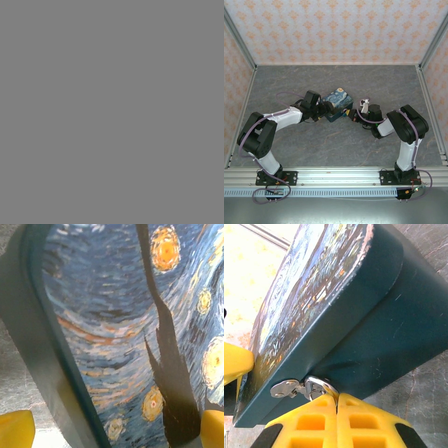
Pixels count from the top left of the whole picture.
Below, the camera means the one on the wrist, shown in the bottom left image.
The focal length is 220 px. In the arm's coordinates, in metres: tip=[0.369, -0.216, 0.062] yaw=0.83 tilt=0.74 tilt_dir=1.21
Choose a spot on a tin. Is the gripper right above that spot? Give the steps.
Tin: at (121, 318)
Spot straight below the gripper: (116, 420)
Offset right in the image ≈ -0.016 m (as if seen from straight overhead; perspective puts the point's pixel right of the landing spot)
Offset up in the image ≈ 0.047 m
Image right, in the arm's axes = (cos(yaw), sin(yaw)) = (cos(0.83), sin(0.83)) = (0.675, 0.738)
Image up, in the arm's axes = (-sin(yaw), cos(yaw)) = (-0.738, 0.675)
Move = offset right × image right + offset up × image up = -0.016 × (0.675, 0.738) + 0.047 × (-0.738, 0.675) = (-0.045, 0.020) m
Target = tip + move = (0.369, -0.216) + (-0.045, 0.020) = (0.324, -0.196) m
Length of the move = √((-0.045)² + 0.020²) = 0.049 m
Lined up (within 0.02 m)? 0.049 ≥ 0.02, so no
